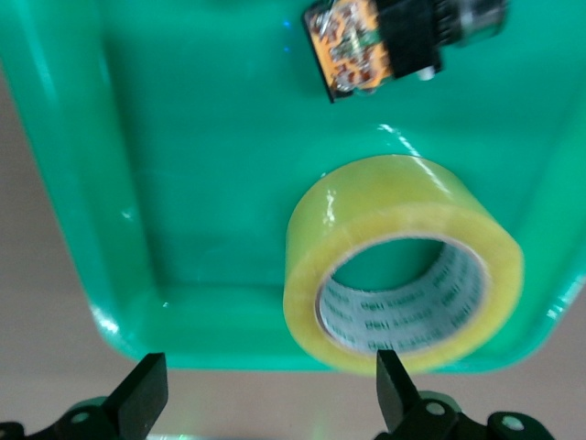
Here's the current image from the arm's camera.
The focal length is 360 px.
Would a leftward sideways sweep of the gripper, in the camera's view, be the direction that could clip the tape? no
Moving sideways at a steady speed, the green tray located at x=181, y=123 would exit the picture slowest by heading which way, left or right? right
